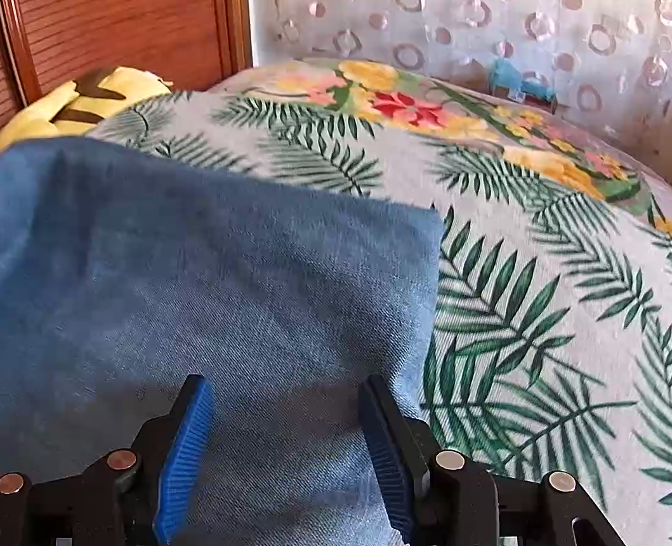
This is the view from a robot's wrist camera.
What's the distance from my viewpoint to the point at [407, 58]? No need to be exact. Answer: That's 173 cm.
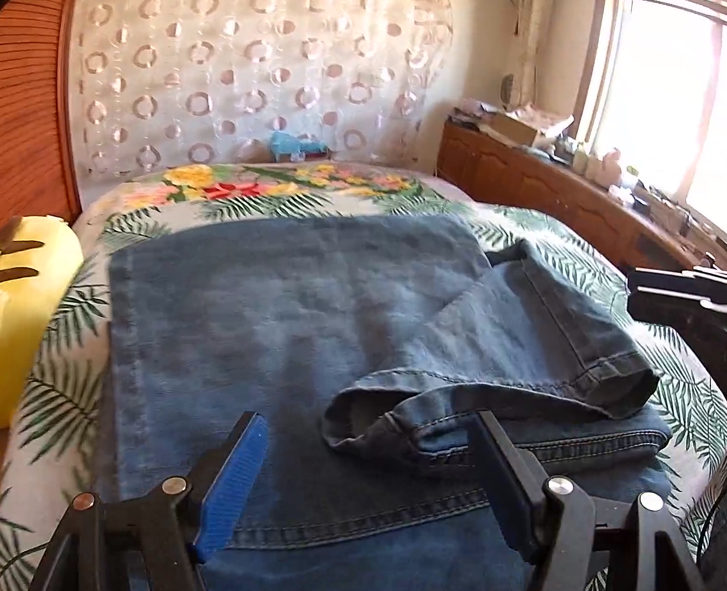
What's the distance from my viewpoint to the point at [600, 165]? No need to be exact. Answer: That's 133 cm.
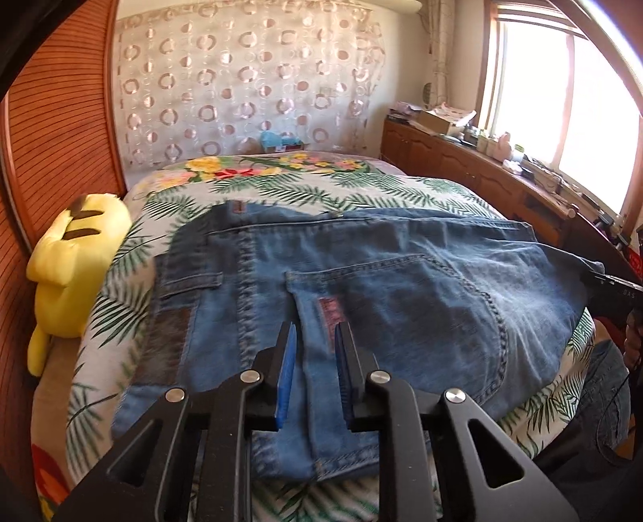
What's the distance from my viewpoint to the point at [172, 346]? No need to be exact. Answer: That's 14 cm.
